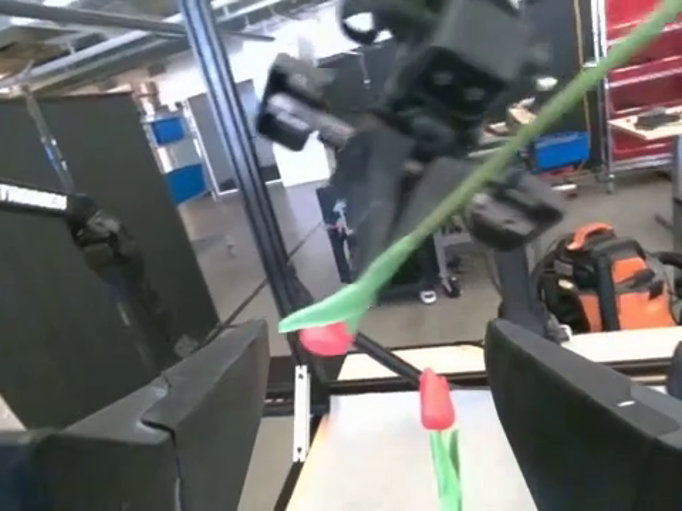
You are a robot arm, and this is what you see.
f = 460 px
[INFO] relative depth point column 164, row 250 wrt point column 228, row 67: 91.9 inches
[INFO] depth to point column 507, row 51: 8.4 inches
[INFO] distance camera to point column 597, row 114: 150.1 inches
[INFO] depth of point column 73, row 176: 91.4 inches
[INFO] point column 256, row 217 depth from viewpoint: 27.8 inches
[INFO] point column 597, row 114 distance from point column 73, row 176: 153.3 inches
[INFO] Euclidean point column 228, row 67–point column 256, row 217: 8.6 inches
[INFO] point column 496, row 388 distance from lens: 3.9 inches
